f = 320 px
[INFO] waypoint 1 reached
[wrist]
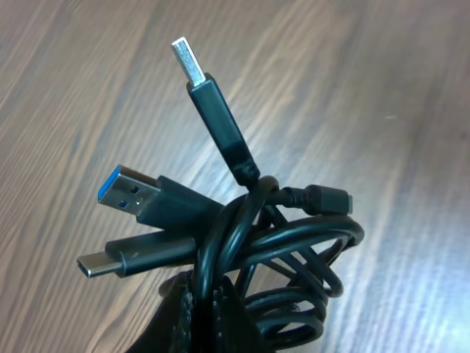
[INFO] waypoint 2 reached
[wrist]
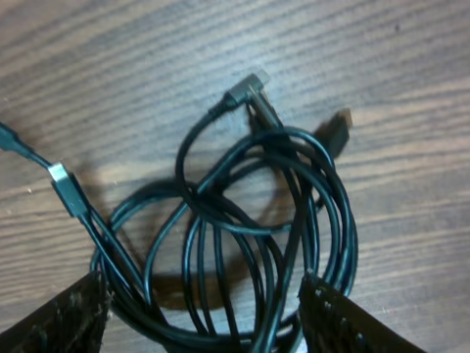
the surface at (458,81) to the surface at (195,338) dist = 22.1 centimeters
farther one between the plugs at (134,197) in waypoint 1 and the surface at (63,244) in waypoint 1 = The surface at (63,244) in waypoint 1
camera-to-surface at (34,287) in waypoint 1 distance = 28.6 centimeters
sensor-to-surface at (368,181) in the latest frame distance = 20.5 centimeters
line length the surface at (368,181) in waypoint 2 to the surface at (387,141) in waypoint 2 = 2.7 centimeters
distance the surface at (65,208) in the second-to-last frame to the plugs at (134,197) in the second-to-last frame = 23.4 centimeters
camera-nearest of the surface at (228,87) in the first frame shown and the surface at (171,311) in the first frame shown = The surface at (171,311) in the first frame shown
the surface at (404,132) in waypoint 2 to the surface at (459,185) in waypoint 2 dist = 4.8 centimeters
